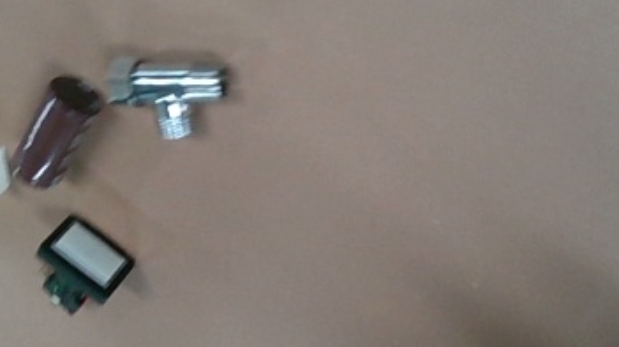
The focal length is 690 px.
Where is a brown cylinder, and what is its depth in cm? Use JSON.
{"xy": [69, 108], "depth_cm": 34.9}
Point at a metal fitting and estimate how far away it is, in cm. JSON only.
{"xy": [182, 81], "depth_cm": 32.9}
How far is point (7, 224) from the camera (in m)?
0.439
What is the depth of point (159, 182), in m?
0.386
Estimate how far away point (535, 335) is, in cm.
36.1
